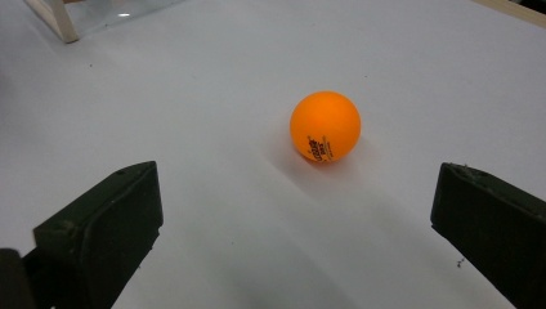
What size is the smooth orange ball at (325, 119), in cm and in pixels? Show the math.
True size: about 3.8 cm
Edge pixels: (325, 92), (325, 161)
Apparent size = 161 - 92 = 69 px
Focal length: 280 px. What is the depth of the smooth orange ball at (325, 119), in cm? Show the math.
Depth = focal length * true size / apparent size = 280 * 3.8 / 69 = 15.4 cm
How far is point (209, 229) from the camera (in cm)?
14.5
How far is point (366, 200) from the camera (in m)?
0.16
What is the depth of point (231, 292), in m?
0.13
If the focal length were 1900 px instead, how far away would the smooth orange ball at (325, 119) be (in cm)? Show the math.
Depth = focal length * true size / apparent size = 1900 * 3.8 / 69 = 104.6 cm
